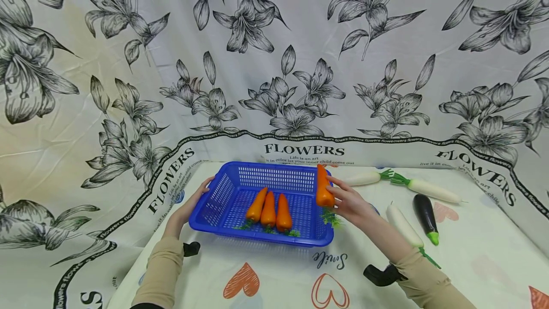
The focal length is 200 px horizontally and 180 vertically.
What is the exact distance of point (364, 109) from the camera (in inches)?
24.16

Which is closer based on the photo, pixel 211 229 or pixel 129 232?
pixel 211 229

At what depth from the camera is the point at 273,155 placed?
0.79m

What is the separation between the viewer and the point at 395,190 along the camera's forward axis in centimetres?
66.4

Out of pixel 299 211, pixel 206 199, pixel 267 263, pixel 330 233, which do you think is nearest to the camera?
pixel 330 233

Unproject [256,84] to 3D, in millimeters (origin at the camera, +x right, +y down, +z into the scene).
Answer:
(-69, -230, 600)

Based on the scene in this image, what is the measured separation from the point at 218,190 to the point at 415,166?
71.8 cm

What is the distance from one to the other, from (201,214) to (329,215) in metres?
0.32

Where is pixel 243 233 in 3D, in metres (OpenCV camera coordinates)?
(-0.081, 0.198, 0.452)

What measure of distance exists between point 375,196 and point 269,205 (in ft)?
1.12

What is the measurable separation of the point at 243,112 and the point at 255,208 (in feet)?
1.14

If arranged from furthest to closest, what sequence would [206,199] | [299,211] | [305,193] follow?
[305,193] → [299,211] → [206,199]

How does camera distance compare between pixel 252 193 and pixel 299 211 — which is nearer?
pixel 299 211

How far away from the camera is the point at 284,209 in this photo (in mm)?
582

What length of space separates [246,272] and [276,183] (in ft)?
0.98

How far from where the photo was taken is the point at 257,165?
0.66 meters

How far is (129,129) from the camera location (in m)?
0.53

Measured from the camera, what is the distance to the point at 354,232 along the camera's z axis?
53.7 centimetres

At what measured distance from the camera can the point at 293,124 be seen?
0.68m

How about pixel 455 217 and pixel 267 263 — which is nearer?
pixel 267 263

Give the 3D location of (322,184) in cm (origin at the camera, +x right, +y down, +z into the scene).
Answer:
(10.2, 8.0, 48.1)

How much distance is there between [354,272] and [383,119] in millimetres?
483

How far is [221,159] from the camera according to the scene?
2.716 feet
